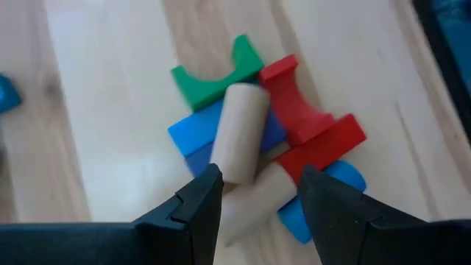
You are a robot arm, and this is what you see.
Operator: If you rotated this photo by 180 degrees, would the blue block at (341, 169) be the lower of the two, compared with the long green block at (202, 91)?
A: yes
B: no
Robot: B: no
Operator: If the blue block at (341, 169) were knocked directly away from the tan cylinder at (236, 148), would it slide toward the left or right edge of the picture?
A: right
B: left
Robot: A: right
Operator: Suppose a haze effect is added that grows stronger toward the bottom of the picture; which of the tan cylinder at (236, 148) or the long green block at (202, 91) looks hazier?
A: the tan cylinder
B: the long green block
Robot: A: the tan cylinder
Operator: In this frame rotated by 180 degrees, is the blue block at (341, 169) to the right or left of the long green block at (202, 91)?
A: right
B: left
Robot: B: left
